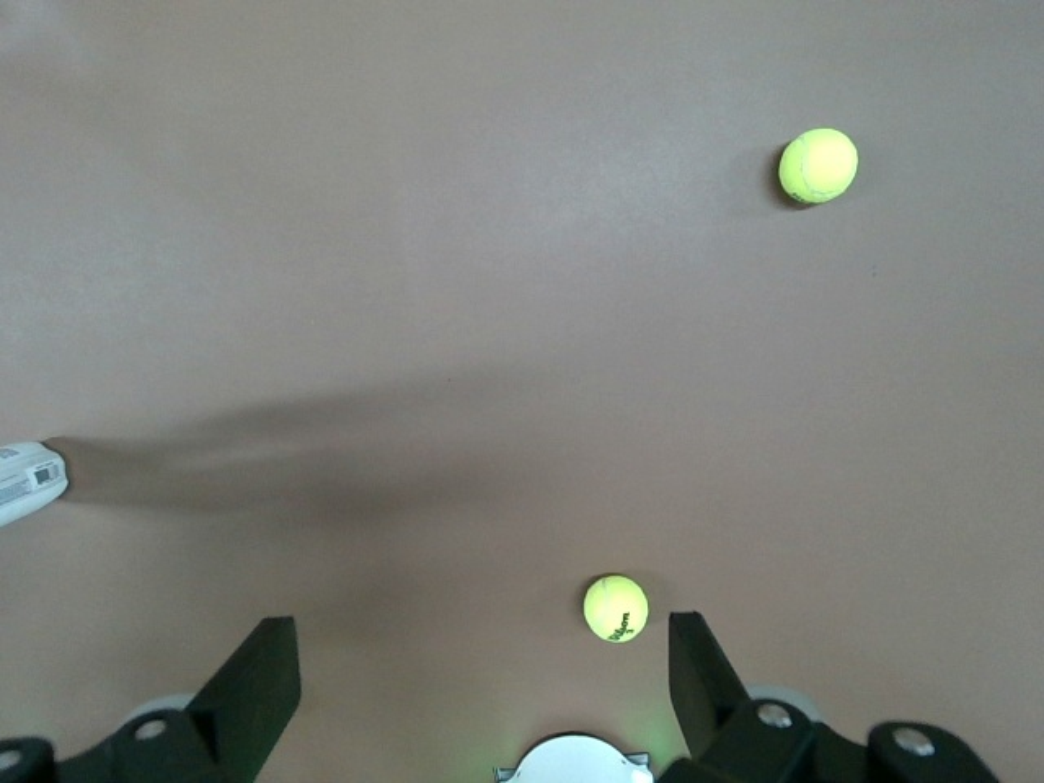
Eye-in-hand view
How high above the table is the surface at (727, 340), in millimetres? 0
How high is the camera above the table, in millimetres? 648
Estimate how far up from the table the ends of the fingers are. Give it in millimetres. 500
